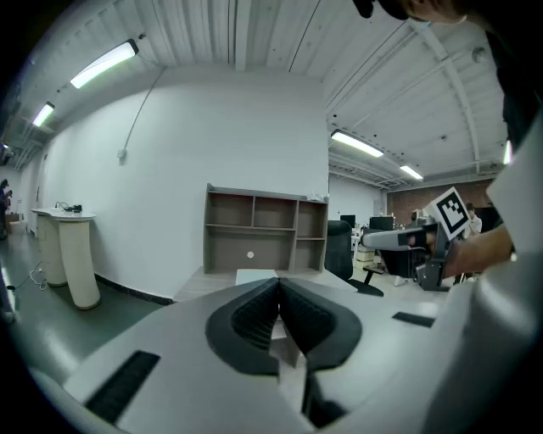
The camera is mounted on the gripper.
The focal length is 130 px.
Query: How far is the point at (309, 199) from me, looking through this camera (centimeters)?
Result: 96.5 centimeters
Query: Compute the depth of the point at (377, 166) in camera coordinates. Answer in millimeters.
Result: 3235 millimeters
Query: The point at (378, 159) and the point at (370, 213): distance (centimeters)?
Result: 232.7 centimeters
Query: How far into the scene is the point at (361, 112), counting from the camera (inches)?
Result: 61.4 inches
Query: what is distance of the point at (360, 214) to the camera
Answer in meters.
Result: 4.289 meters
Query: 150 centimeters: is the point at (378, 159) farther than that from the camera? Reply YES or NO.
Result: YES
